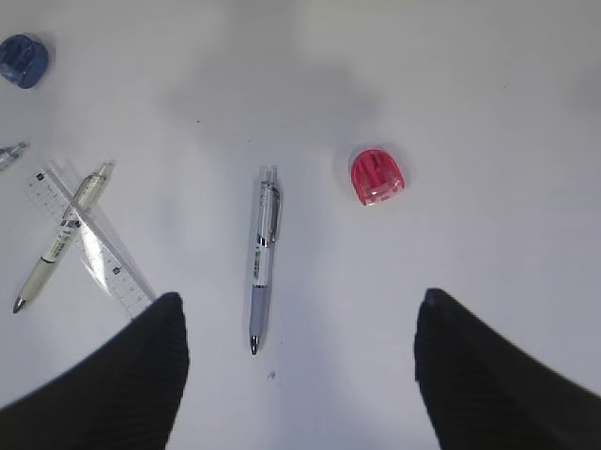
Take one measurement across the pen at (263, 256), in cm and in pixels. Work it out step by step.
Actual span: about 15.2 cm
Opposite edges: (255, 354), (272, 167)
Apparent span = sqrt((272 - 255)^2 + (354 - 167)^2) = 188 px
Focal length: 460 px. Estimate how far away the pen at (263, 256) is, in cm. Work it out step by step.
Distance from the camera = focal length * actual span / apparent span = 460 * 15.2 / 188 = 37.2 cm
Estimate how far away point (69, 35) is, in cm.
40.2
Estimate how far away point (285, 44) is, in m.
0.379
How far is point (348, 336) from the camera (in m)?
0.370
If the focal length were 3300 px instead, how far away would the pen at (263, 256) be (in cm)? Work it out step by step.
Distance from the camera = focal length * actual span / apparent span = 3300 * 15.2 / 188 = 266.8 cm
